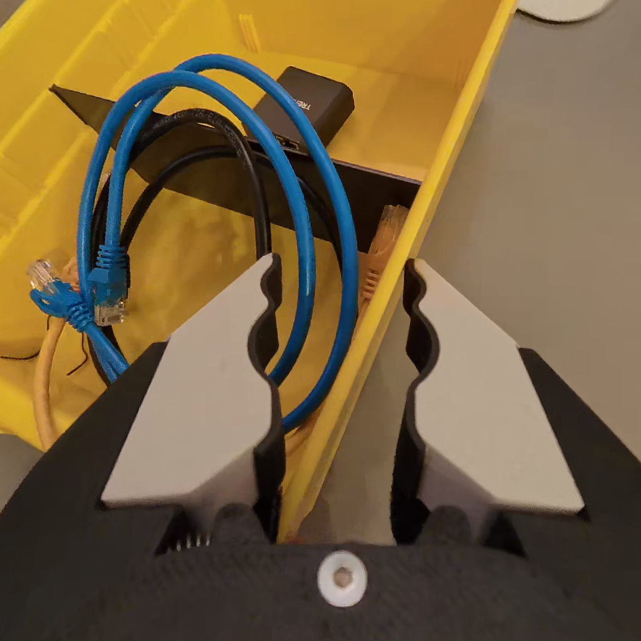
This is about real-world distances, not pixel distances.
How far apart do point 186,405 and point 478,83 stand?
14.0cm

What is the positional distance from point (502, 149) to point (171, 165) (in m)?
0.19

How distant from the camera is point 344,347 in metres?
0.14

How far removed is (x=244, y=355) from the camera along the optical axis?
0.09 m

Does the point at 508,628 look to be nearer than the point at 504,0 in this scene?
Yes

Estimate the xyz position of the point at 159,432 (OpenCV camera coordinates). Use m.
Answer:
(-0.028, 0.019, 0.075)

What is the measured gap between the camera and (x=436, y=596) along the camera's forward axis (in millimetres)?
50

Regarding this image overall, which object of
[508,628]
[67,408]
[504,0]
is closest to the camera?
[508,628]

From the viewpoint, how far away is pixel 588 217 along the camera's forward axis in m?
0.21

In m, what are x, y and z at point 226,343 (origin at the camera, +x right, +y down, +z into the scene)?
(-0.021, 0.005, 0.094)

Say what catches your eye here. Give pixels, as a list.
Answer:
- black switch (307, 102)

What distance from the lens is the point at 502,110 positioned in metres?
0.24

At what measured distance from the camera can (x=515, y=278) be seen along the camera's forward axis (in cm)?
21.0

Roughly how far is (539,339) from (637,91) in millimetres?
171

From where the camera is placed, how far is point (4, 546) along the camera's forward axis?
6.0cm

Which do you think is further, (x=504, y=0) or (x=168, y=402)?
(x=504, y=0)

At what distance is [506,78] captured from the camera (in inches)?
9.87

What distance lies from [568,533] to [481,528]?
0.01 m
